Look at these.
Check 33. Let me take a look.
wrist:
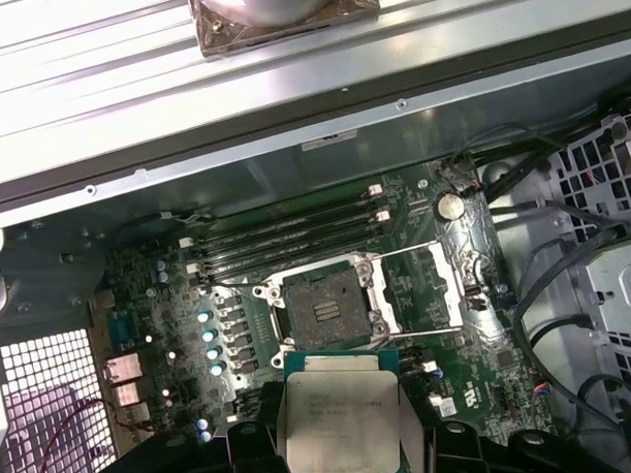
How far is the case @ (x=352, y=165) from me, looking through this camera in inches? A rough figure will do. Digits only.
11
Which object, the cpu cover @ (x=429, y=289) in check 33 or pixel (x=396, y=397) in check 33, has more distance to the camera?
cpu cover @ (x=429, y=289) in check 33
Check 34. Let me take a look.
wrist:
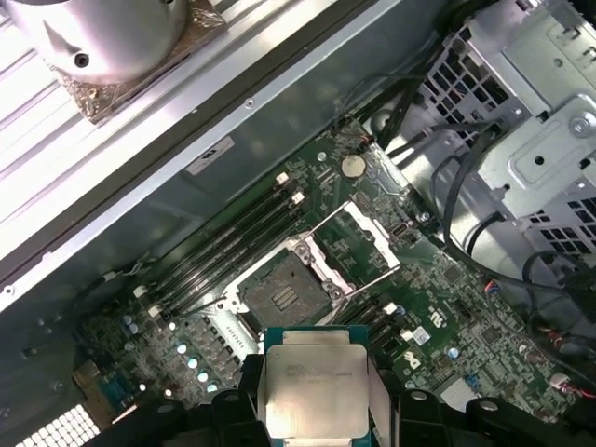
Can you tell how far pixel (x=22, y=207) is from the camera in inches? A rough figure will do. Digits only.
13
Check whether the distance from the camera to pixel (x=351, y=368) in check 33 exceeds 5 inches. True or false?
true
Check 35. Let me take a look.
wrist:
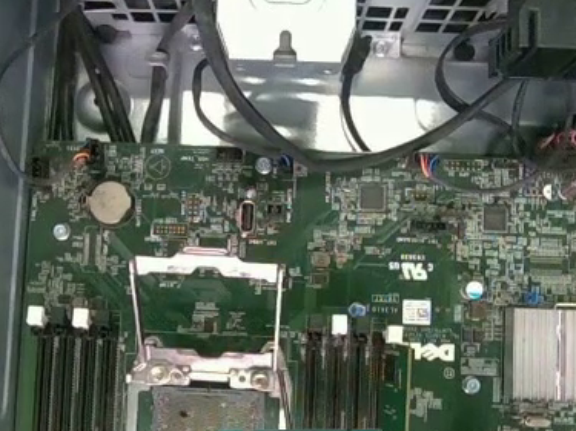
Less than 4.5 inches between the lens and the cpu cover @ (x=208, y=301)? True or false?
false
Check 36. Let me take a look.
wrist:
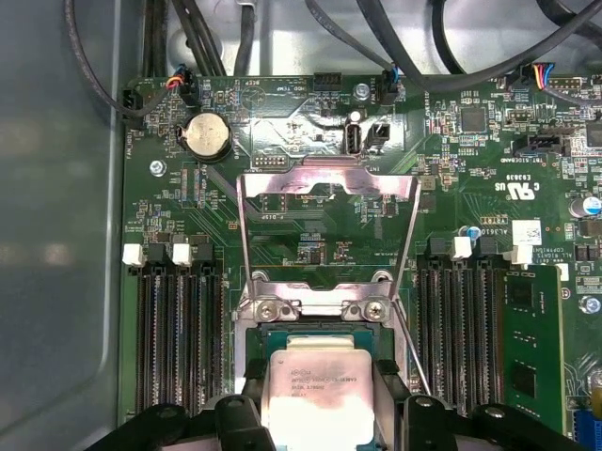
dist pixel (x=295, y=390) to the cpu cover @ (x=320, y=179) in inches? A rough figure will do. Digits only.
3
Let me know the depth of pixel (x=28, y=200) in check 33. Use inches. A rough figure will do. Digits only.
7
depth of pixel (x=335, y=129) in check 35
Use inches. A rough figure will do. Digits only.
12
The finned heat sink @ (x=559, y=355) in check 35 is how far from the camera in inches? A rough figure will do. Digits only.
11
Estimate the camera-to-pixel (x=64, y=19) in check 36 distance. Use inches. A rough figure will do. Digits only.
5
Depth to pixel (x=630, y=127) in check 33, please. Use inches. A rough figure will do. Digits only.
10
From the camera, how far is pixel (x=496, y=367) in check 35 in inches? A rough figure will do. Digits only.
11
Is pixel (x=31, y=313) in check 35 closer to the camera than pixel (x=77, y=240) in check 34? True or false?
false
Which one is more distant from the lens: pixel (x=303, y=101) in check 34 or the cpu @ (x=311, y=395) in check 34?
pixel (x=303, y=101) in check 34
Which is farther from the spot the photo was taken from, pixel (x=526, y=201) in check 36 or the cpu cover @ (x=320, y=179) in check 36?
pixel (x=526, y=201) in check 36
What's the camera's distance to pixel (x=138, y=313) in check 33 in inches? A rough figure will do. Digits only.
13
